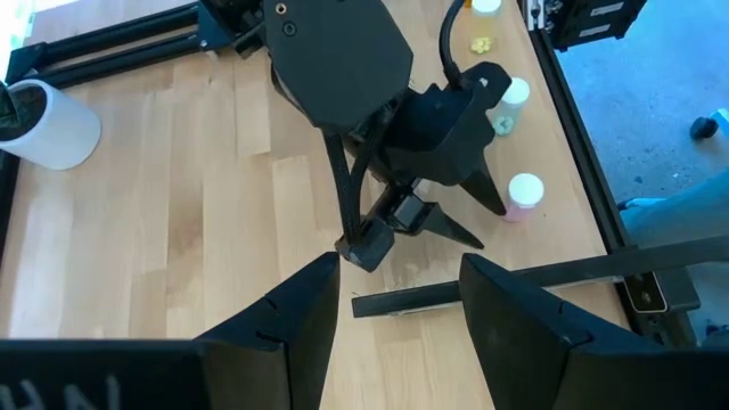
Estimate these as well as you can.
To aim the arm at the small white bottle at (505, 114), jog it 11.5 cm to the right and 2.2 cm up.
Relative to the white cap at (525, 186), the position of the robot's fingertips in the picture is lower.
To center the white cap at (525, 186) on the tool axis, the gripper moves 11.3 cm to the right and 2.6 cm down.
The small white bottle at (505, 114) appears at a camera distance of 33.8 cm.
